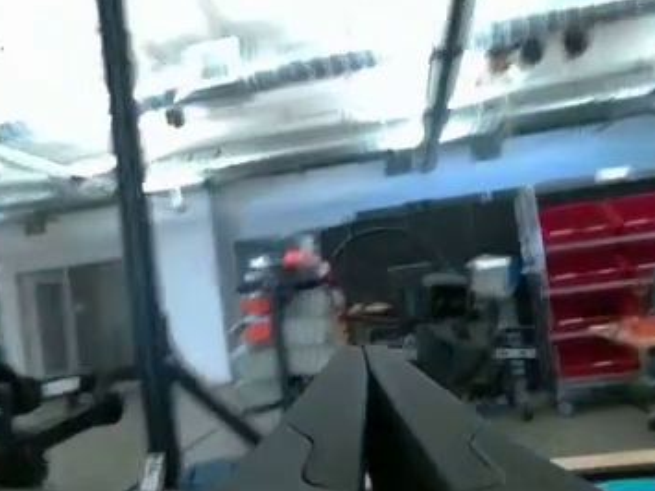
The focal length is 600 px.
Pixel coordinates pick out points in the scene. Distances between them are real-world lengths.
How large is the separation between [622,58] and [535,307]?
1.77 metres

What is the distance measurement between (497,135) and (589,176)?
0.70m

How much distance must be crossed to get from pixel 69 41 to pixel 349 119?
1944 mm

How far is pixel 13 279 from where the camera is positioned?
4.42 meters

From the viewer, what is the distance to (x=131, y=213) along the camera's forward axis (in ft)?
2.50

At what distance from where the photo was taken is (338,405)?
78mm

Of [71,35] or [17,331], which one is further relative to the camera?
[17,331]

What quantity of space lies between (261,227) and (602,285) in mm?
2434

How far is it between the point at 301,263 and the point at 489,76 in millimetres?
2171

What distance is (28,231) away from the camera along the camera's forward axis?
4485 millimetres

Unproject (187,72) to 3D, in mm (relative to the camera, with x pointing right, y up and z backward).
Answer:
(-904, 1103, -3804)

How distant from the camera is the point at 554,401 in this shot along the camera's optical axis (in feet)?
12.53

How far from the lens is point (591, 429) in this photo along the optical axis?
3517 mm

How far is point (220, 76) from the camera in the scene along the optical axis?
3.83 m

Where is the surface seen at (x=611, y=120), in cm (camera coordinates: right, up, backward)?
(201.4, 88.3, -433.3)

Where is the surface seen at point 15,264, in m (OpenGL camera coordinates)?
(-2.397, -0.148, -4.437)

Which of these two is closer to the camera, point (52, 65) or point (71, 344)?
point (52, 65)

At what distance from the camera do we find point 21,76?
3.60 meters

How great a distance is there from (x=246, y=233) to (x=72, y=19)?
6.438 ft

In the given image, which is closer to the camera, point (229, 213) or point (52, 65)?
point (52, 65)

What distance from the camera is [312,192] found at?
15.193 ft
